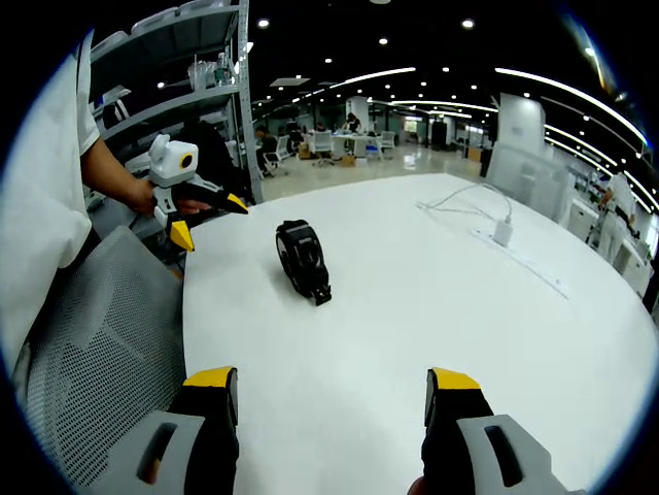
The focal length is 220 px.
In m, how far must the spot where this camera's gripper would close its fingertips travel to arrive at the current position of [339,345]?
0.100

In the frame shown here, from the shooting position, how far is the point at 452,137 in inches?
175.96

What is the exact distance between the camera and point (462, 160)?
4340 millimetres

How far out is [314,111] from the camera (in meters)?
4.702

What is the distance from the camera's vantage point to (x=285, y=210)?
533 mm

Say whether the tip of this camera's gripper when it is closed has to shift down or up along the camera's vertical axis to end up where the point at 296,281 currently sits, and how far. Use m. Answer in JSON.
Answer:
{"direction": "up", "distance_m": 0.037}

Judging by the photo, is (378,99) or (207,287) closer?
(207,287)

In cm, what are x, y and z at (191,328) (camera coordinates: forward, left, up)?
(23.8, 18.7, -8.8)

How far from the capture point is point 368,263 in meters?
0.339

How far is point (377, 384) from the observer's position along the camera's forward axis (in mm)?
183

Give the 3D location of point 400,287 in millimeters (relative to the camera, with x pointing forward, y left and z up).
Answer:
(292, -95, -35)

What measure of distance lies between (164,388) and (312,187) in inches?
117.57

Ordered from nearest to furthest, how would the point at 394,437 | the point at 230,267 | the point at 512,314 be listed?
the point at 394,437
the point at 512,314
the point at 230,267

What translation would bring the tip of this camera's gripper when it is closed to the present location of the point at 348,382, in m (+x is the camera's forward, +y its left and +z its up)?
(0.061, -0.012, -0.053)

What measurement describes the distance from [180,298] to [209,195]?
7.19 inches

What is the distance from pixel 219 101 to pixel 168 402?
136.5 centimetres

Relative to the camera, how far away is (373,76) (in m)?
3.926

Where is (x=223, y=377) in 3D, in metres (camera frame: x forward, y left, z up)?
(0.081, 0.049, -0.053)

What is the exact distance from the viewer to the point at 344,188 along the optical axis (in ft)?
2.177

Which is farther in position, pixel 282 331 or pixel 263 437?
pixel 282 331

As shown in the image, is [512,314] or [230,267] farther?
[230,267]

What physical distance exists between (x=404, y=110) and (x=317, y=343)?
629.7 centimetres

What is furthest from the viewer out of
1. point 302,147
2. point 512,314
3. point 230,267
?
point 302,147

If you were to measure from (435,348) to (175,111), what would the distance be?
1.277 m

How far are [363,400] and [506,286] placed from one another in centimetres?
29.3

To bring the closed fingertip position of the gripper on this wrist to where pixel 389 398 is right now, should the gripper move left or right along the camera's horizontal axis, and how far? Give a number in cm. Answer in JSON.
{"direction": "right", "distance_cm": 5.0}

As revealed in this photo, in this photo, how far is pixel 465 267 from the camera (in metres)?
0.320
